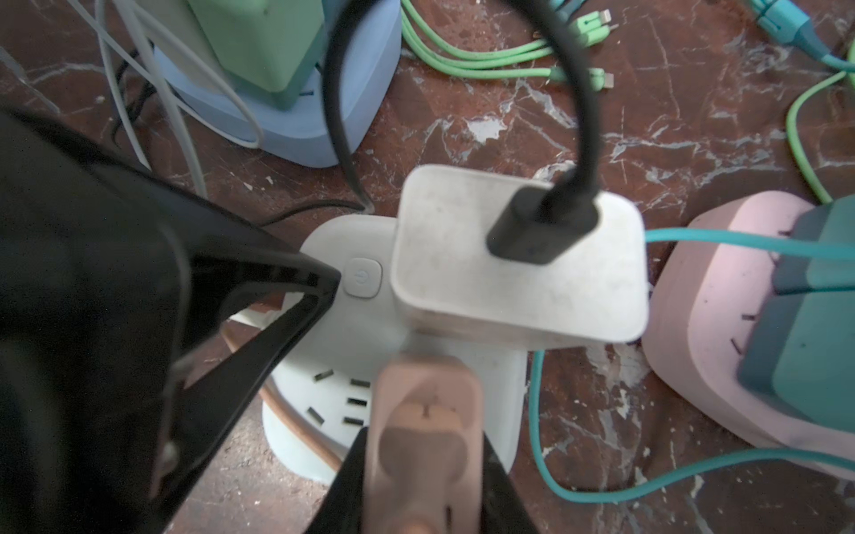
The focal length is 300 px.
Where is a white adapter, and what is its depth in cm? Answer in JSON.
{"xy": [470, 295], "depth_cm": 6.1}
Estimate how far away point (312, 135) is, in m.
0.133
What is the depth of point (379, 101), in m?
0.163
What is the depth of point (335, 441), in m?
0.114
